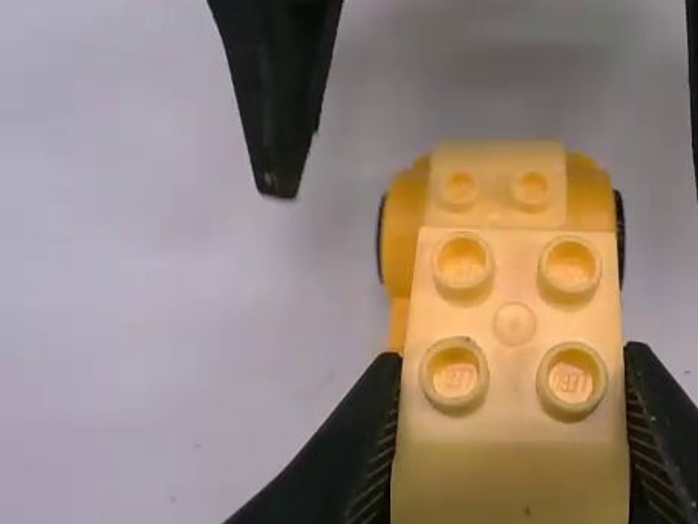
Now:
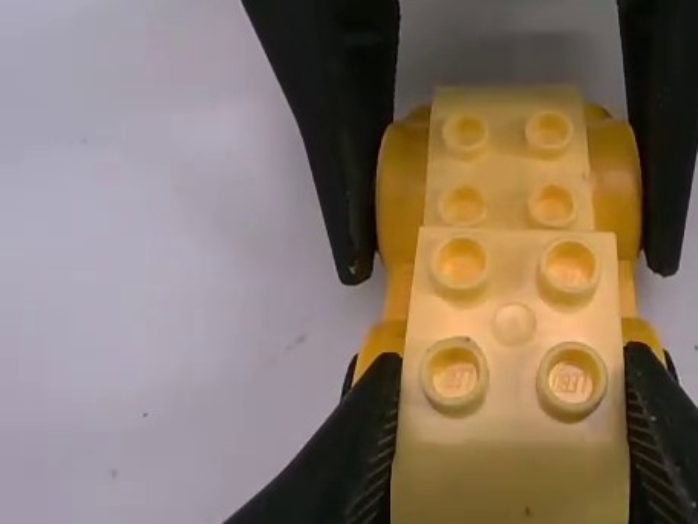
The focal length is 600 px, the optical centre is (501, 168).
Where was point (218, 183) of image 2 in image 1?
[244, 223]
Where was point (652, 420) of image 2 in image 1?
on the gripper
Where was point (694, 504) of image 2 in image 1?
on the gripper
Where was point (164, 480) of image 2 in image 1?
[207, 492]
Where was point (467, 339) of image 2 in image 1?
moved
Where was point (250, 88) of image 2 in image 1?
hidden
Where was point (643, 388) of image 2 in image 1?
on the gripper
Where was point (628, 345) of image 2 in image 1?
on the gripper
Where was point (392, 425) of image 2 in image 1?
on the gripper
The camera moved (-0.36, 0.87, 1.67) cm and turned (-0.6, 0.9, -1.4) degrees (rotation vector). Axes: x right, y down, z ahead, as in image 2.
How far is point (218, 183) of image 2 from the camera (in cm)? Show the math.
Same point in image 1: (244, 223)
Lens distortion: small
Without the rotation = (244, 223) rotated by (0.6, -0.9, 1.4) degrees = (232, 211)
Parallax in y = 211 - 183 = 28 px
Pixels from centre = 211 - 168 = 43 px
Depth = (focal length · move down - pixels from centre · move ahead) / parallax = (600 · 0.87 - 43 · 1.67) / 28 = (522 - 71.81) / 28 = 450.19 / 28 = 16.1 cm
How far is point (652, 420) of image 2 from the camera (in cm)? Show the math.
Same point in image 1: it moves with the camera, so can't triangulate
Depth ≈ 7.0 cm
